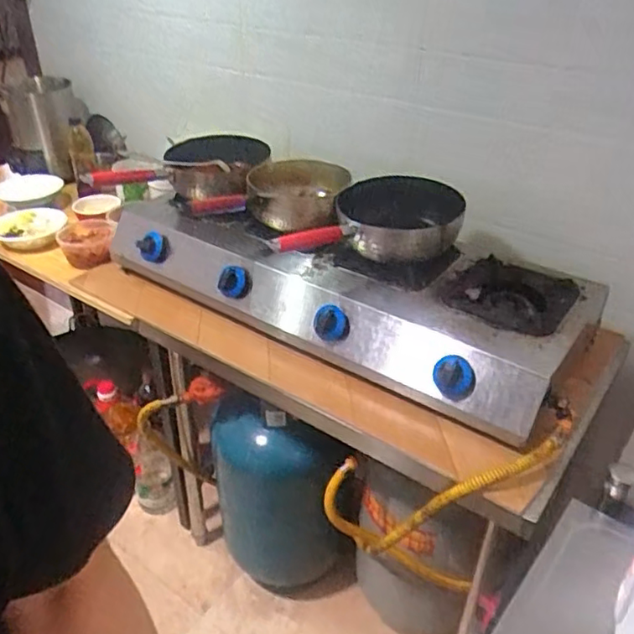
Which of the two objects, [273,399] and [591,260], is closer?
[273,399]

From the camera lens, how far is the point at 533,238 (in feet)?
3.982

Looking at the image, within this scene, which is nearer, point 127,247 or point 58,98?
point 127,247

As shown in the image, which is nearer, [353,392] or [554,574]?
[554,574]

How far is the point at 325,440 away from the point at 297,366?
209 mm

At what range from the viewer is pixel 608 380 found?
3.336 ft

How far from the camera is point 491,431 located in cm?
90.0

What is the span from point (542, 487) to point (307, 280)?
0.507 m

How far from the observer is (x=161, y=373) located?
1279 millimetres

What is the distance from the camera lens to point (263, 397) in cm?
104.9

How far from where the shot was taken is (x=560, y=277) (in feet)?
3.523

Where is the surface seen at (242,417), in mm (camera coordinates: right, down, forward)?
(-154, 208, 1270)

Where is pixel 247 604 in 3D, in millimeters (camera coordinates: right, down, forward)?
(-170, 706, 1504)

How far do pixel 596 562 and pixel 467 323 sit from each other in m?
0.377

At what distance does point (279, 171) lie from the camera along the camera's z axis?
1.360 metres

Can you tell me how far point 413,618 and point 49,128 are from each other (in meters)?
1.653

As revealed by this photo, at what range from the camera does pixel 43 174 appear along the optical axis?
1789 millimetres

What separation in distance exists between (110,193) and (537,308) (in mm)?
1193

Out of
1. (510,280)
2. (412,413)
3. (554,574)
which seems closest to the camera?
(554,574)

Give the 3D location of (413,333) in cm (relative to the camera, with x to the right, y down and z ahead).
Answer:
(15.1, 2.5, 95.3)

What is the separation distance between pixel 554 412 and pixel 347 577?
27.49 inches

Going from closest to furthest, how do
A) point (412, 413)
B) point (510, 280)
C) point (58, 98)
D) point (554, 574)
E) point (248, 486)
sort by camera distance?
point (554, 574), point (412, 413), point (510, 280), point (248, 486), point (58, 98)

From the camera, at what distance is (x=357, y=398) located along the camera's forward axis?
1.025 meters
